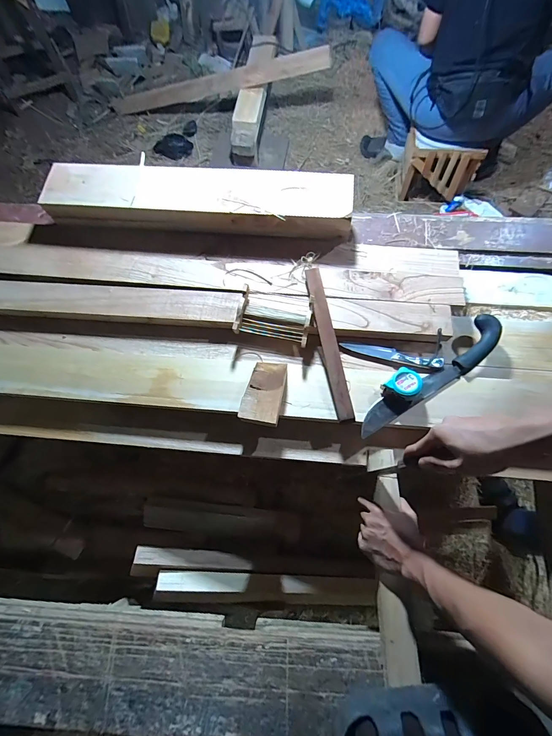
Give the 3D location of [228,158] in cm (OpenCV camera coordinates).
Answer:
(-25.1, -109.6, 167.6)

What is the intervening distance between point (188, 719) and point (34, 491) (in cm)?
62.8

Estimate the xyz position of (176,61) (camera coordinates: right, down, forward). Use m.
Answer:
(-0.600, -1.851, 1.931)

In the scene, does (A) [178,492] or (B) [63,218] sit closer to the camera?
(B) [63,218]

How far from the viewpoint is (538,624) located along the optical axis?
29.2cm

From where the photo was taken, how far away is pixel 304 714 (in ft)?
1.53

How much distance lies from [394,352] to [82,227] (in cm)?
74.6

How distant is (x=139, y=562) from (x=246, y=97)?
202.1 centimetres

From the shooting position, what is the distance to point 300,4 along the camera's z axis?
1866 millimetres

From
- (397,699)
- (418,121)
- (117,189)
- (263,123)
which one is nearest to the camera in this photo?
(397,699)

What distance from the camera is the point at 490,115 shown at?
1.17 m

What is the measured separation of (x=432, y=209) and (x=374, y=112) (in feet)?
2.37

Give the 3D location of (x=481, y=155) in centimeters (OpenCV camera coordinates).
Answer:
(85.4, -88.0, 132.7)

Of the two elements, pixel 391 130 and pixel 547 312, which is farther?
pixel 391 130

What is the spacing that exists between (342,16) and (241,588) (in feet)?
8.83

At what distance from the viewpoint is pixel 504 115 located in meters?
1.20

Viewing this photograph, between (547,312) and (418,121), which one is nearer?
(547,312)

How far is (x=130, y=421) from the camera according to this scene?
0.67 m

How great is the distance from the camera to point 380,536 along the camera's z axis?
51.5 cm

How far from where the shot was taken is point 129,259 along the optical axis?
0.71 metres

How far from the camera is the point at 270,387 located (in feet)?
1.94

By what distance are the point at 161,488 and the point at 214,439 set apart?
0.31 metres

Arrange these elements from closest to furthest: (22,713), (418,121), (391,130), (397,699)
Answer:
(397,699)
(22,713)
(418,121)
(391,130)
